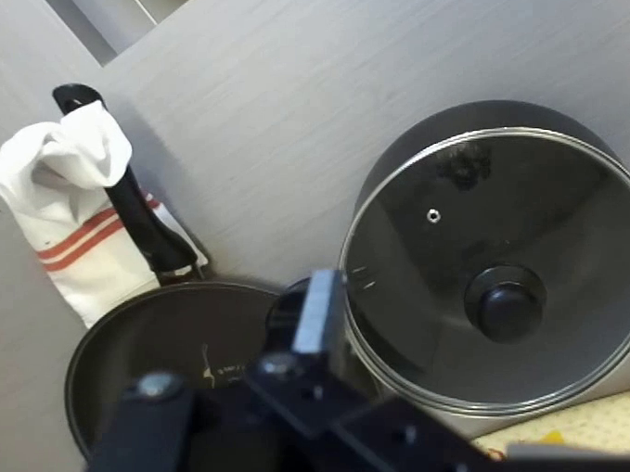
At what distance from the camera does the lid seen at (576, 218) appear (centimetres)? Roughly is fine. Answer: It's 51 centimetres away.
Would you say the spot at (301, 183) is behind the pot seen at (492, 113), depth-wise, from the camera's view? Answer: Yes
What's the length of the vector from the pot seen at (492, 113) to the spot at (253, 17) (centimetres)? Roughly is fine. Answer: My estimate is 21 centimetres.
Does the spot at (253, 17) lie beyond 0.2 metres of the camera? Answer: Yes
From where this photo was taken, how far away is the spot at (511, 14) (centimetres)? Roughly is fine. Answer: Somewhere near 52 centimetres.
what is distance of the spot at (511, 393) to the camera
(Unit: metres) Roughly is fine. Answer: The camera is 0.57 metres from the spot at (511, 393).
